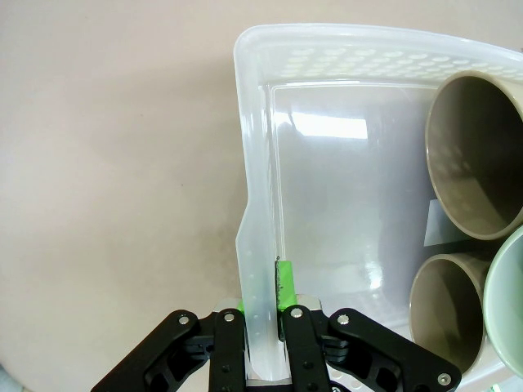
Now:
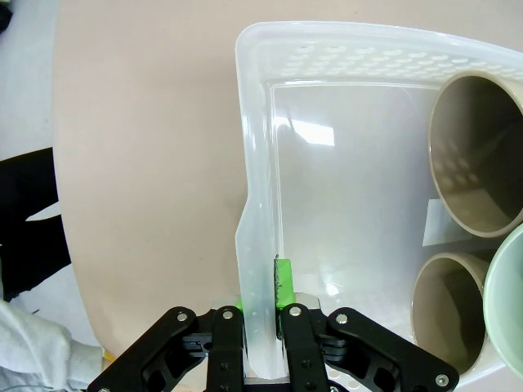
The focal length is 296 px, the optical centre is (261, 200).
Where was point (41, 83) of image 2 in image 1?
out of view
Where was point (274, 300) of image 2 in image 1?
moved
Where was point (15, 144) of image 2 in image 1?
out of view
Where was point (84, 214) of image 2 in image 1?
out of view
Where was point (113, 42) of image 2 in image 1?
out of view
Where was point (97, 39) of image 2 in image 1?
out of view
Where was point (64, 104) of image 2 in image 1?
out of view
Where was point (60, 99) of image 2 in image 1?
out of view
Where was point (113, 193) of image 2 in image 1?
out of view
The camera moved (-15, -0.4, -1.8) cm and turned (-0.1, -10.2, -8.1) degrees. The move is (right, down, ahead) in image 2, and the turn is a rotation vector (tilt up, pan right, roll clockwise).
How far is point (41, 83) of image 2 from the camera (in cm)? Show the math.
Same point in image 1: out of view, so can't triangulate
Depth ≈ 133.2 cm
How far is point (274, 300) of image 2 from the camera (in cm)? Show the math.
Same point in image 1: it moved, so can't triangulate
Depth ≈ 12.2 cm
